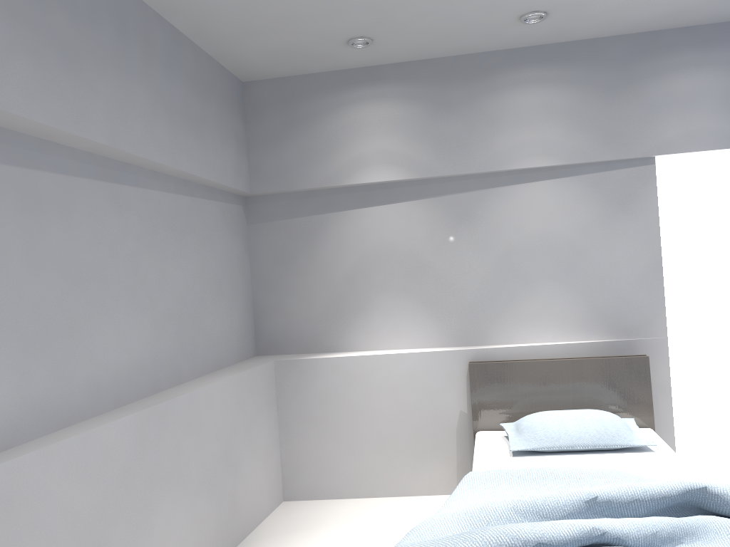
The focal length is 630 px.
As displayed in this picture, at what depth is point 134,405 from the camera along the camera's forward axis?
9.11 ft

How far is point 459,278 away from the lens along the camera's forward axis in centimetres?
407

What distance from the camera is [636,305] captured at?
386 cm

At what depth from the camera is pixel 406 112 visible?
13.3 ft

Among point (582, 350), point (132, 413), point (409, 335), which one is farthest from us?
point (409, 335)

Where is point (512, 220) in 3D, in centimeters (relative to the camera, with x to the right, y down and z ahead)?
(94, -34, 400)

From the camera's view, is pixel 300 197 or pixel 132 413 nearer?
pixel 132 413

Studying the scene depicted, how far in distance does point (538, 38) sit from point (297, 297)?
2.23 meters

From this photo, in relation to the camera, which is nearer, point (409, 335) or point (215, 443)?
point (215, 443)

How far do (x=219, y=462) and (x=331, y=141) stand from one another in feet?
6.90

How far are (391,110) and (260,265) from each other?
136 cm

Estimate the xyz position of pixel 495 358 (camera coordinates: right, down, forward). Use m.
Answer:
(0.81, 0.53, 3.91)

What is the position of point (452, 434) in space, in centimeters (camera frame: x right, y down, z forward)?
(54, 100, 394)

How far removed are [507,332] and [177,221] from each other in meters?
2.11

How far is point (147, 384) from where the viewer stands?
9.79 ft

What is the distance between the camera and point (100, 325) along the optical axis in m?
2.66

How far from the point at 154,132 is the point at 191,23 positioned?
68 centimetres

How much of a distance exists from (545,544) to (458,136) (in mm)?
2678

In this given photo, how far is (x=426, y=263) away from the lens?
4.11 meters

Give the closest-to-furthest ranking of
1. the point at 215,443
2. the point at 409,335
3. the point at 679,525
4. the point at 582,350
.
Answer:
the point at 679,525 → the point at 215,443 → the point at 582,350 → the point at 409,335

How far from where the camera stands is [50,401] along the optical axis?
2331mm

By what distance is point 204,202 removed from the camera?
12.2 feet

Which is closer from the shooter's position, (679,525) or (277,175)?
(679,525)
